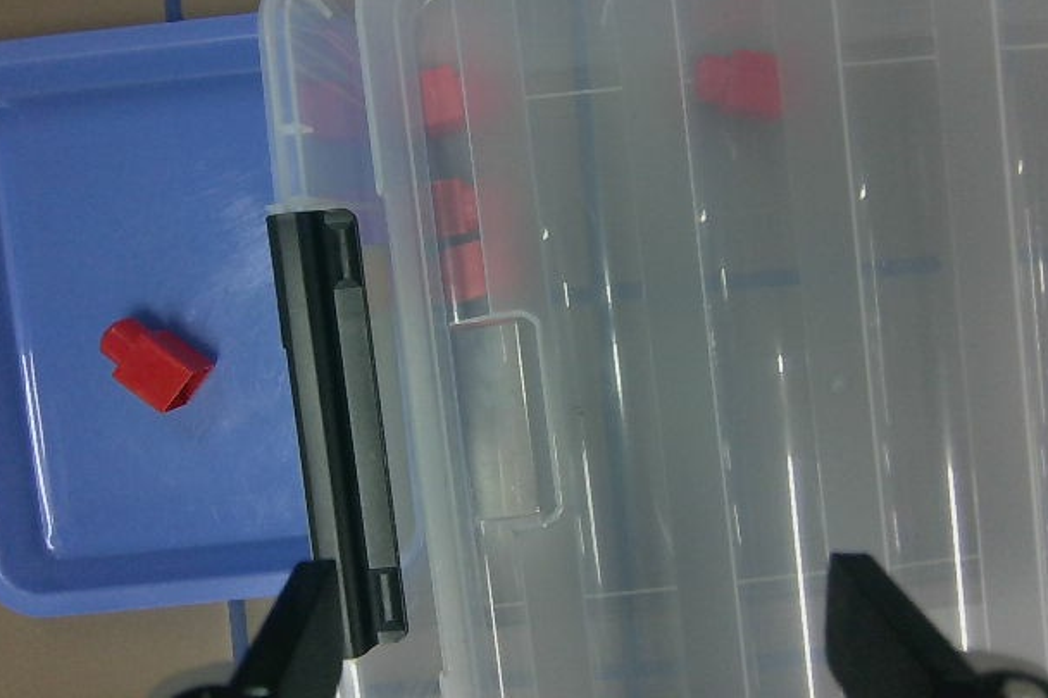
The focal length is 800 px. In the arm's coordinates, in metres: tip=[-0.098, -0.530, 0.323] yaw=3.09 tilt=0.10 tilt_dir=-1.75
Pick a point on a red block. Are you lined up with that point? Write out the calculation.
Red block: at (161, 369)
Going straight down, the gripper lands at: (535, 375)
Error right in the picture ≈ -0.214 m
Error up in the picture ≈ 0.011 m
Picture right, in the arm's axes = (cos(yaw), sin(yaw)) = (cos(3.09), sin(3.09)) = (-0.999, 0.052)
Picture up, in the arm's axes = (-sin(yaw), cos(yaw)) = (-0.052, -0.999)
Move = error right × picture right + error up × picture up = -0.214 × (-0.999, 0.052) + 0.011 × (-0.052, -0.999) = (0.213, -0.022) m
Target = tip + move = (-0.098, -0.530) + (0.213, -0.022) = (0.115, -0.552) m
Length of the move = √(0.213² + (-0.022)²) = 0.214 m
Lined up (within 0.02 m)? 0.214 ≥ 0.02, so no
